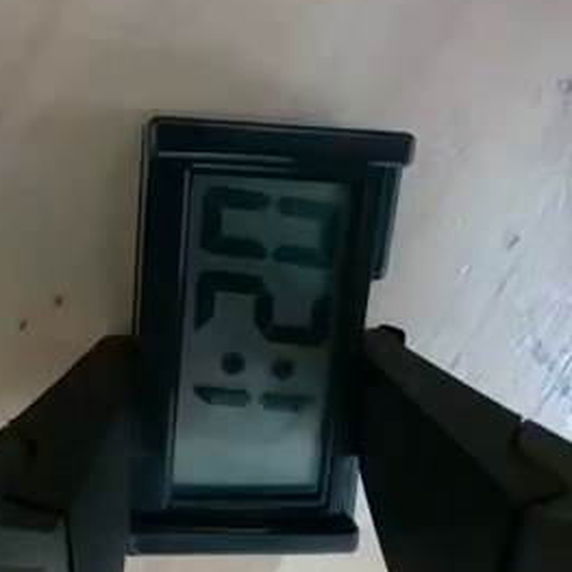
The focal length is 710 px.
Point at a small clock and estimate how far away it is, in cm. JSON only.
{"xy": [255, 336], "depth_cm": 9.8}
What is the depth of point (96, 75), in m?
0.10
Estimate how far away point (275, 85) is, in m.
0.10
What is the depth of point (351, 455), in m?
0.10
